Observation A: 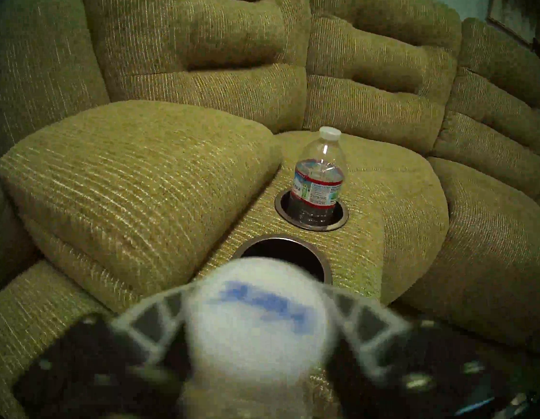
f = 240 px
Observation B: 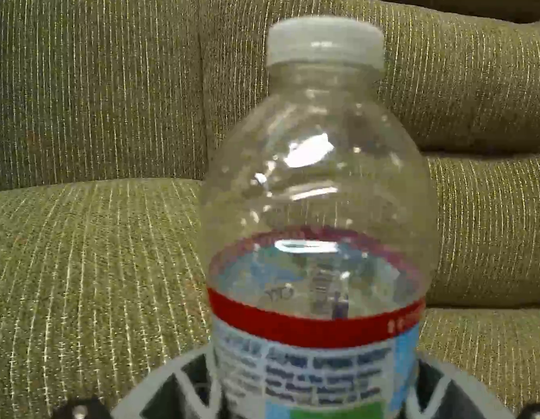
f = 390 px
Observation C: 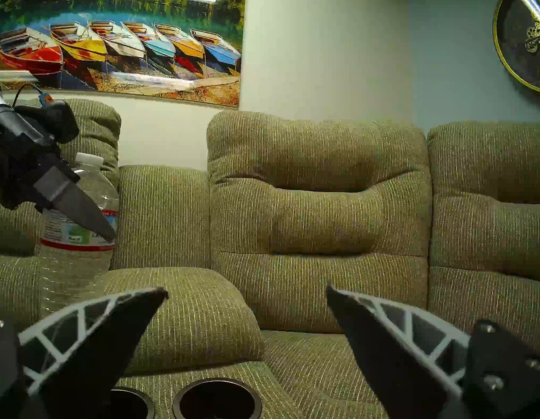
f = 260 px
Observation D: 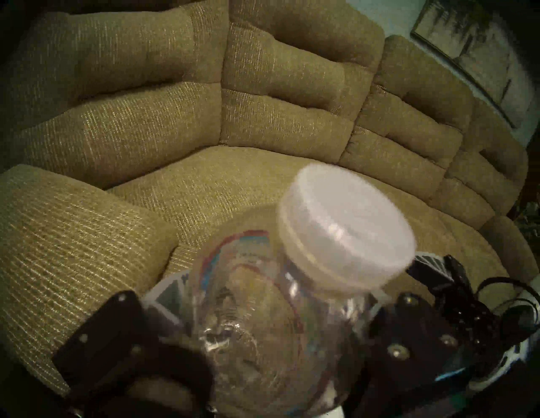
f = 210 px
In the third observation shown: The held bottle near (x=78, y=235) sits 20.7cm from the camera.
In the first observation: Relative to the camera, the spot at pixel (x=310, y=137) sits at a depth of 80.2cm.
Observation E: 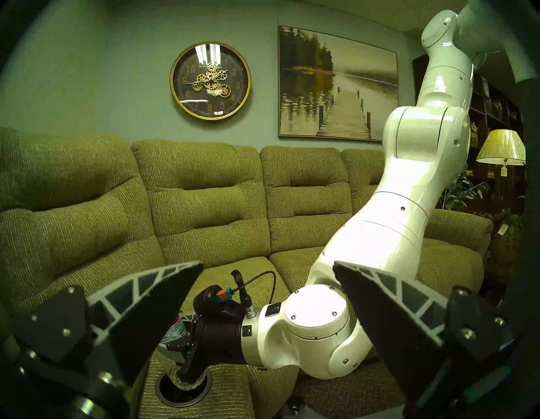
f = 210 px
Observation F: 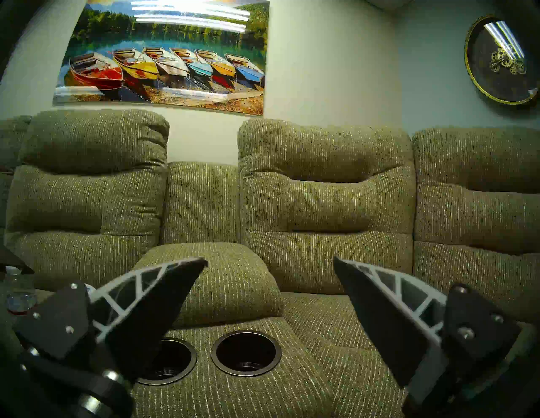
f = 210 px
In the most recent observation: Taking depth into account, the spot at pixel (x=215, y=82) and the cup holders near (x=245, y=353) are 122.0cm apart.
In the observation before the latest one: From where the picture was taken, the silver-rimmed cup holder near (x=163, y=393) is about 30.4cm away.
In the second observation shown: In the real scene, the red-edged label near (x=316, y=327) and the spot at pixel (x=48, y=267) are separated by 22.2cm, point to point.
